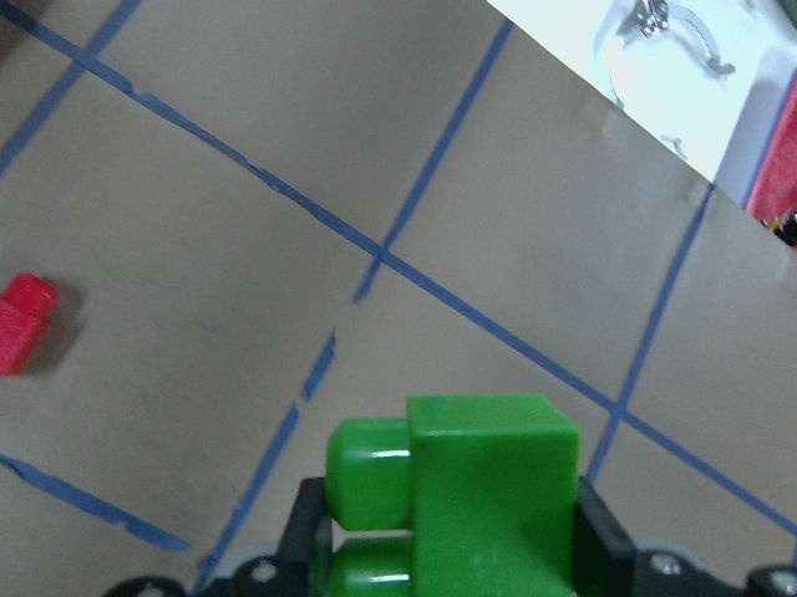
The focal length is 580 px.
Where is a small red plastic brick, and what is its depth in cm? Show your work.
Position in the image: (29, 299)
Edges: (29, 274), (29, 358)
Size in pixels = 358 - 274 = 84 px
Physical size: about 5.0 cm
Distance from the camera = focal length * physical size / size in pixels = 580 * 5.0 / 84 = 34.5 cm
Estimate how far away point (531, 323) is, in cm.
46.7
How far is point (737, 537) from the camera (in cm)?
51.2
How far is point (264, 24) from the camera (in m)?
0.421
